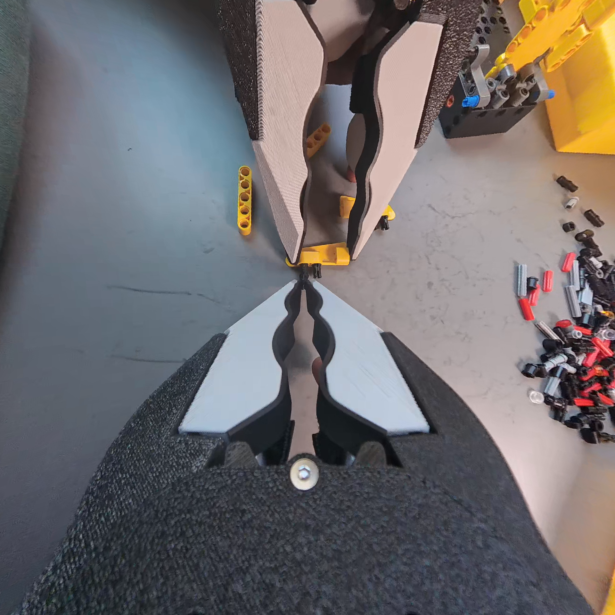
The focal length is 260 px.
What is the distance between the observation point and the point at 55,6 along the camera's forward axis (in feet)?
0.492

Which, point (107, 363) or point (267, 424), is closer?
point (267, 424)

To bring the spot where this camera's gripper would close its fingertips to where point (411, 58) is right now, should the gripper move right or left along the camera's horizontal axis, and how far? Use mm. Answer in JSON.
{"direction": "right", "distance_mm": 41}

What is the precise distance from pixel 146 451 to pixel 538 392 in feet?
0.753

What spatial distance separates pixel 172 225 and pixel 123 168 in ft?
0.136

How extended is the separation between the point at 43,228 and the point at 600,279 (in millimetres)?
368

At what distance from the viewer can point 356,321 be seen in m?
0.101

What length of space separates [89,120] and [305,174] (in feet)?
0.438

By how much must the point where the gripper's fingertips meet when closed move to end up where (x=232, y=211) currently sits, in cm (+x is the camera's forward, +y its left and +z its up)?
(0.3, 4.5, 4.3)

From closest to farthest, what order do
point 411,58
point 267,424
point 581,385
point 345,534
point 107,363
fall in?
point 345,534 → point 267,424 → point 411,58 → point 107,363 → point 581,385

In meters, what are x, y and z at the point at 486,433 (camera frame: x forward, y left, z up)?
(0.063, -0.044, -0.031)

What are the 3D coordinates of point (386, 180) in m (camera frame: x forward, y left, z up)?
(0.128, -0.039, 0.063)

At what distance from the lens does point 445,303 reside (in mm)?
175

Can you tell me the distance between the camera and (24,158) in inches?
5.40

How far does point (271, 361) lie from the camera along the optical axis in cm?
8.3

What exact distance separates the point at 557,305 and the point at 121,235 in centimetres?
29.6

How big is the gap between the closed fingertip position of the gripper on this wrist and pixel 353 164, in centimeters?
7.8

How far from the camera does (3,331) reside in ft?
0.413

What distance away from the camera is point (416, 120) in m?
0.116

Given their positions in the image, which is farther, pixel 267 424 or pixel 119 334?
pixel 119 334

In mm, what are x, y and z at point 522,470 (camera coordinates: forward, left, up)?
(169, -141, -107)

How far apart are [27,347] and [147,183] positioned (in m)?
0.104

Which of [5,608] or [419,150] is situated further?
[419,150]

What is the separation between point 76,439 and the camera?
0.413 feet

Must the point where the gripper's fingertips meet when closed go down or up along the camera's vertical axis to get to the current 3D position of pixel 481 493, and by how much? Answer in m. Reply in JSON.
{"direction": "down", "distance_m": 0.052}

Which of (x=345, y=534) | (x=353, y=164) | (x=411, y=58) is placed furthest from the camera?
(x=353, y=164)

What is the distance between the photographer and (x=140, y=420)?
65 millimetres
